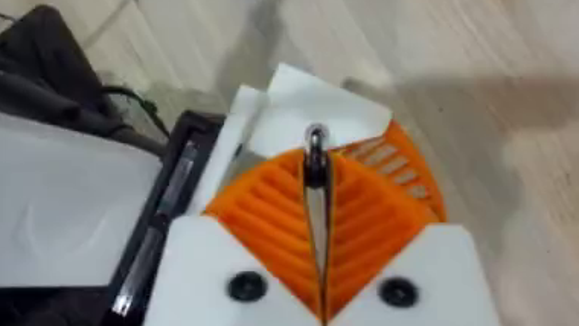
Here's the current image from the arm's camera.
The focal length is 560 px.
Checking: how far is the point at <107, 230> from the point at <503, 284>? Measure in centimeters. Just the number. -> 28.9
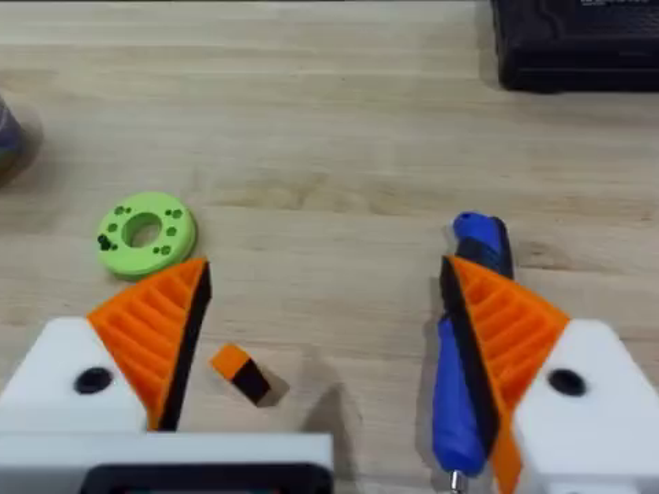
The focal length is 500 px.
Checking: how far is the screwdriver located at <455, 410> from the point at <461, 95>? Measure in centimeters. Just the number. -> 33.9
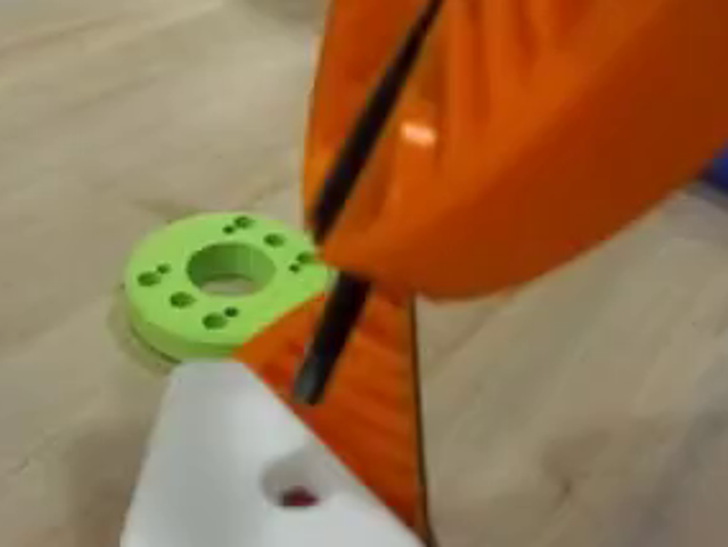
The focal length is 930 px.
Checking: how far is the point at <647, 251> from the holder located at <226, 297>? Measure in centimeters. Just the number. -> 22.2
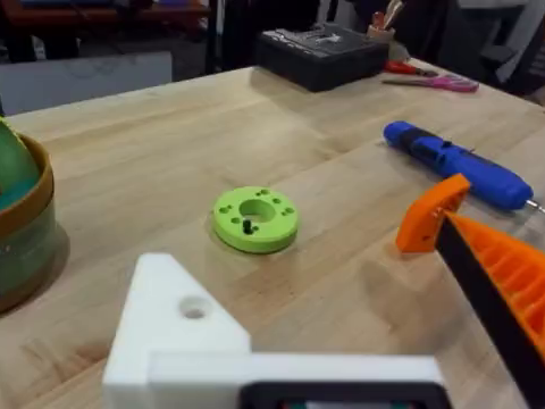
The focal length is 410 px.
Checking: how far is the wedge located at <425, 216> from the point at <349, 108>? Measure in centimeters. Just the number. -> 35.3
